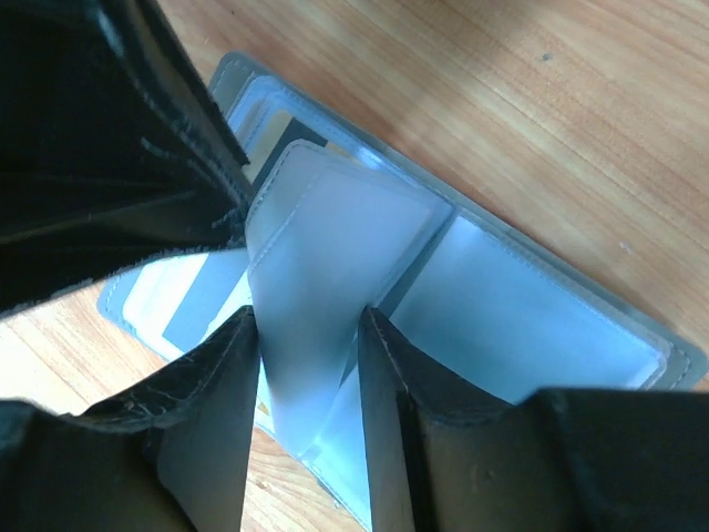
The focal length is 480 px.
<question>If you measured straight from point (173, 152) to point (180, 135) with a ruler, what would you get (m)?</question>
<answer>0.004 m</answer>
<question>What's the camera's distance to point (341, 212)?
A. 0.029 m B. 0.140 m C. 0.064 m</question>
<answer>B. 0.140 m</answer>
<question>Camera-to-point (285, 400) range?
A. 0.250 m B. 0.151 m</question>
<answer>B. 0.151 m</answer>
<question>Measure point (628, 135) to point (341, 212), straight line.
A. 0.081 m B. 0.173 m C. 0.371 m</question>
<answer>A. 0.081 m</answer>
<question>Has point (628, 135) got more than 0.3 m of space between it and the camera?
A. Yes B. No</question>
<answer>B. No</answer>
<question>Has point (180, 135) got more than 0.2 m of space between it and the camera?
A. No B. Yes</question>
<answer>A. No</answer>
